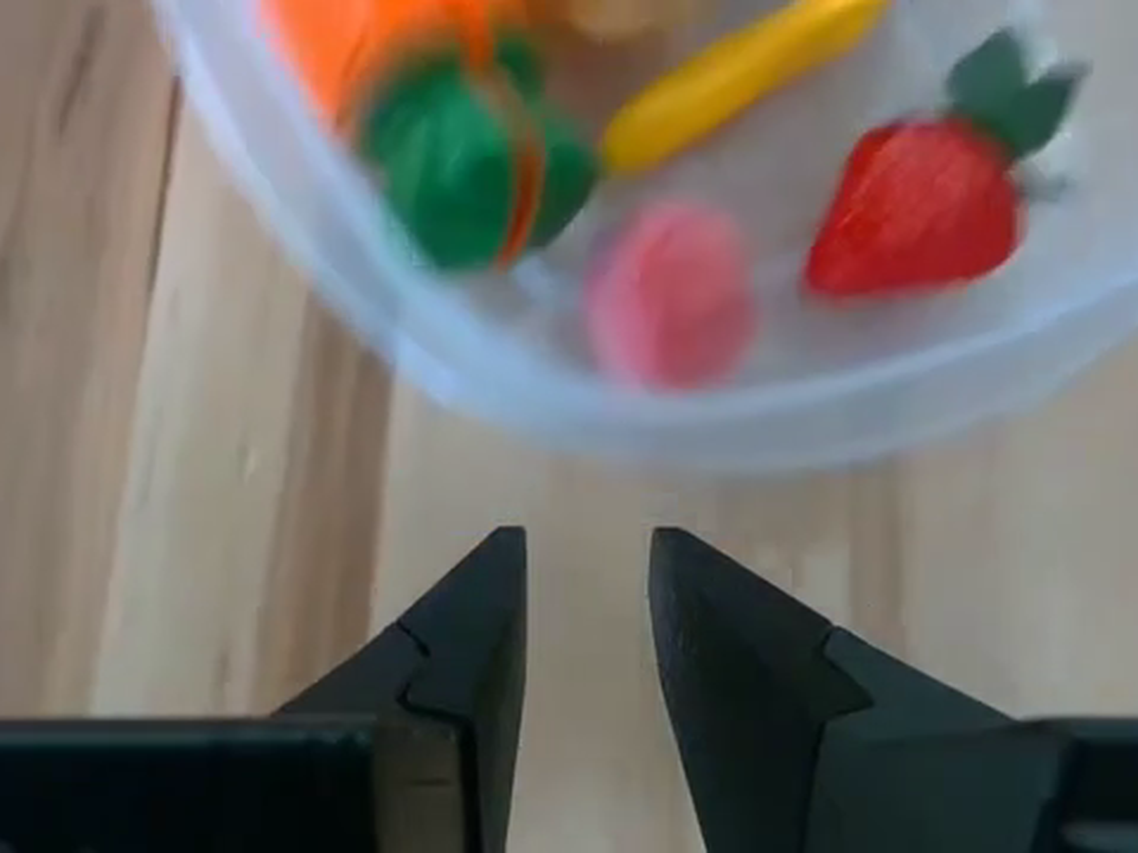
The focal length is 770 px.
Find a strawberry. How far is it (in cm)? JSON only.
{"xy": [923, 216], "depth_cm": 12.6}
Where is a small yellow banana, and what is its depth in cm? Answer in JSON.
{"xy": [724, 74], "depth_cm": 14.4}
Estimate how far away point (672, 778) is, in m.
0.136
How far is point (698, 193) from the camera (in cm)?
15.0
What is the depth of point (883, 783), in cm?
5.0
